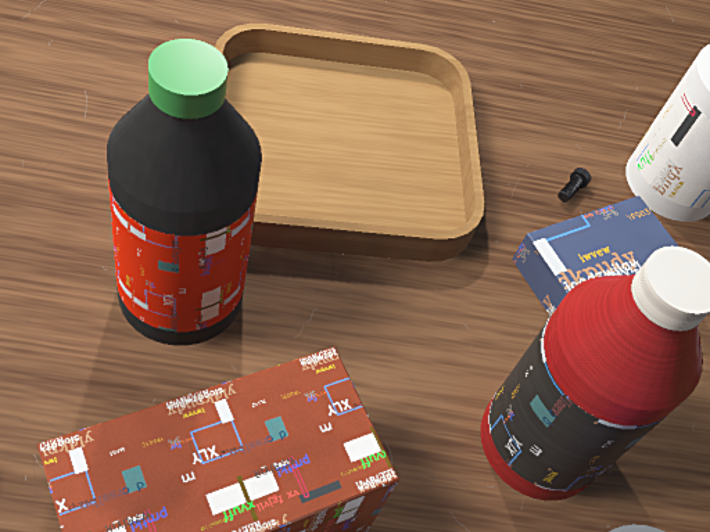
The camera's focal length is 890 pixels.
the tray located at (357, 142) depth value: 549 mm
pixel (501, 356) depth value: 485 mm
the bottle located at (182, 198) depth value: 358 mm
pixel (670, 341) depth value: 341 mm
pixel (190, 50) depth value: 342 mm
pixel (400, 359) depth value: 473 mm
